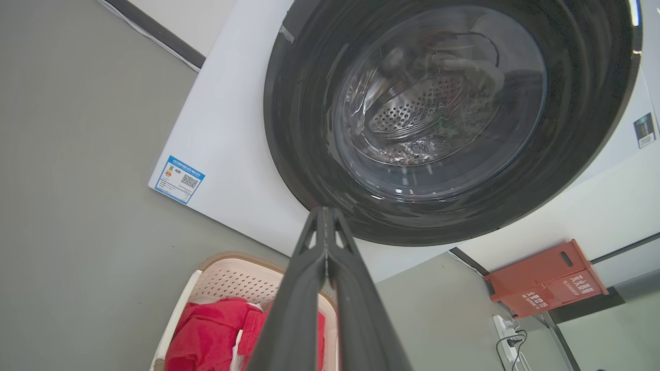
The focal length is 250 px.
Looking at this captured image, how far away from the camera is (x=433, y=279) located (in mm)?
1011

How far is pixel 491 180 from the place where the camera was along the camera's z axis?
42.0 cm

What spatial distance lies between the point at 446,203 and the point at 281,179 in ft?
0.995

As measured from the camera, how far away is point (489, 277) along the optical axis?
51.61 inches

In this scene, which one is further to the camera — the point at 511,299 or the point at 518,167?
the point at 511,299

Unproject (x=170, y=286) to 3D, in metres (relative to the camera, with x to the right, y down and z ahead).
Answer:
(-0.279, 0.191, 0.436)

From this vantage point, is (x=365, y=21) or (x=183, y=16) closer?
(x=365, y=21)

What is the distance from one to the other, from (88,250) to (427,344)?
90.7 centimetres

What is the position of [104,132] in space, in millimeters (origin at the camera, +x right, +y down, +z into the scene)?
(-477, -101, 518)

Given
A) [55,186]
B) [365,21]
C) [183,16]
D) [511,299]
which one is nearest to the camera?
[365,21]

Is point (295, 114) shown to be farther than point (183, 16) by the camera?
No

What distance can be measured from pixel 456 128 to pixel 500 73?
0.100 meters

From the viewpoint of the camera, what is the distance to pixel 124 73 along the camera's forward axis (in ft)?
2.083

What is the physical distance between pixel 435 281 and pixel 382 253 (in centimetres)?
57.0

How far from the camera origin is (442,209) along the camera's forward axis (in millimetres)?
456

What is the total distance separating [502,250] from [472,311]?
1.184 ft

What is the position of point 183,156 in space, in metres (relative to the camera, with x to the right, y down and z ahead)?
(-0.253, -0.040, 0.436)

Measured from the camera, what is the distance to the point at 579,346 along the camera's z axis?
1532 mm

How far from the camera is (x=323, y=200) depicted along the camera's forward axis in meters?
0.441

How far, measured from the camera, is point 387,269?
2.124ft

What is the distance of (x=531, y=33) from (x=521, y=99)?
0.314 ft

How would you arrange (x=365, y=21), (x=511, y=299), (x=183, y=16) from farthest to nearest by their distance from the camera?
(x=511, y=299)
(x=183, y=16)
(x=365, y=21)

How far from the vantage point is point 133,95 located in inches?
24.23
